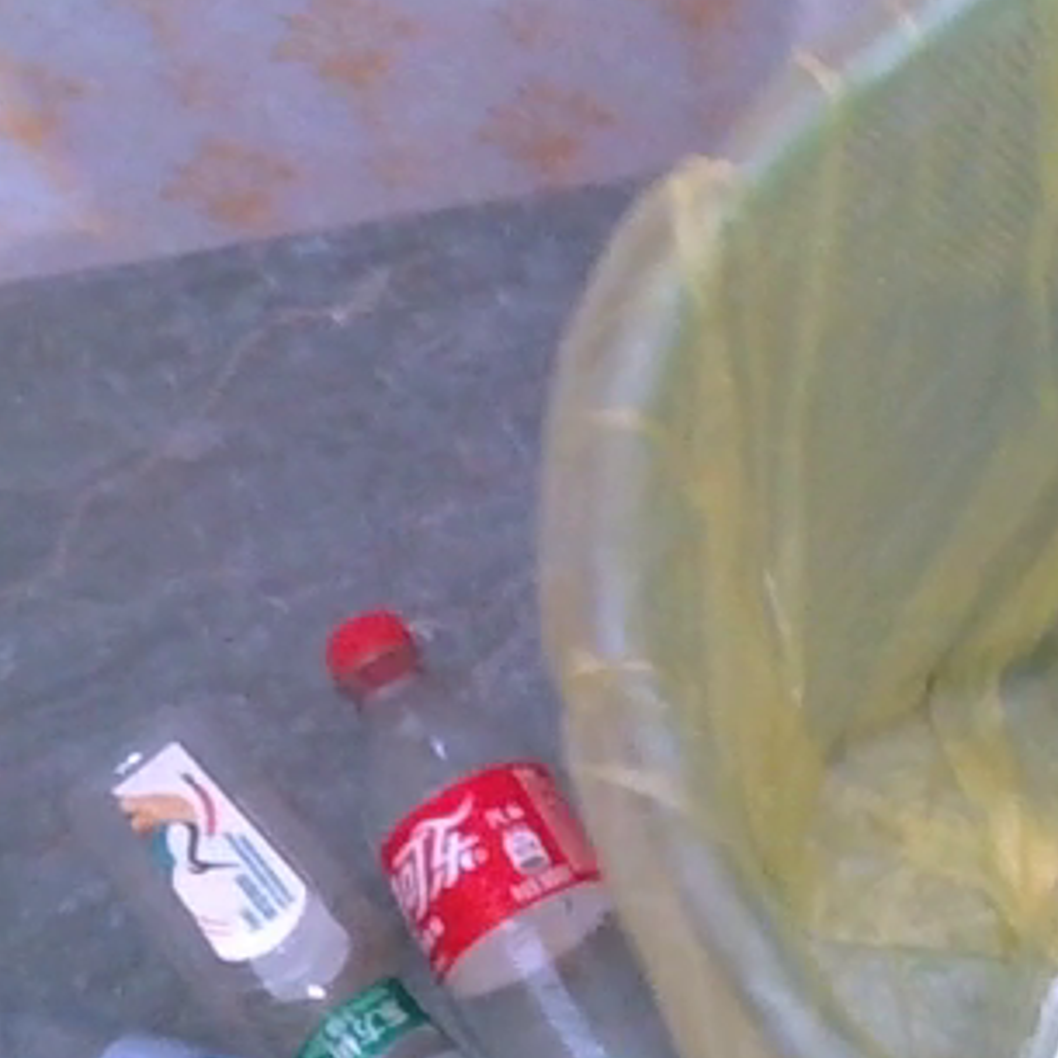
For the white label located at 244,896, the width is 29 millimetres.
